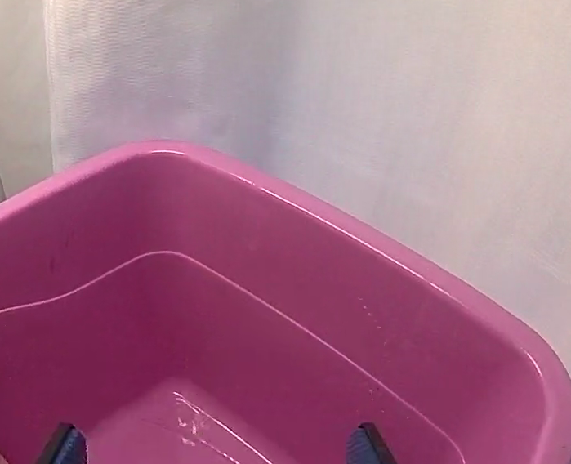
> Where along the depth axis is the basin at <501, 333>, counting from the camera? Measure in centimeters.
18.2 cm
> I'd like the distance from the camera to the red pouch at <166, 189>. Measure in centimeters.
No red pouch visible
